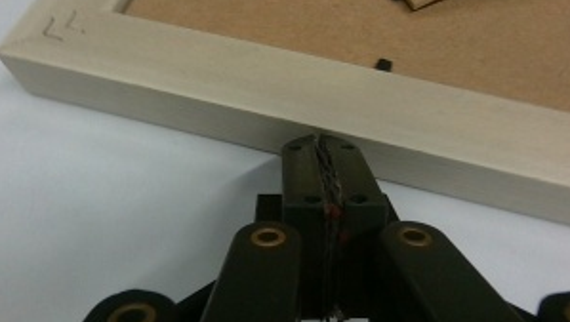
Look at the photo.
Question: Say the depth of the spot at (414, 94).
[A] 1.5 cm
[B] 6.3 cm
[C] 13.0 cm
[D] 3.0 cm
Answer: C

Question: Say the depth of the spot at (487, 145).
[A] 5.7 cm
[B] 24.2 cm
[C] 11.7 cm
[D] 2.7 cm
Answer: C

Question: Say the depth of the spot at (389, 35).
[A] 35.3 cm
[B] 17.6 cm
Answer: B

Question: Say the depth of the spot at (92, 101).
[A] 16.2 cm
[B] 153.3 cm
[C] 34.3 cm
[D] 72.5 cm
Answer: A

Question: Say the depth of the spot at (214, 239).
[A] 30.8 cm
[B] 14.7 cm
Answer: B

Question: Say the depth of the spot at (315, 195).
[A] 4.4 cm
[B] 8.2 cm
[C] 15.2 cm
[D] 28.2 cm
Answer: B

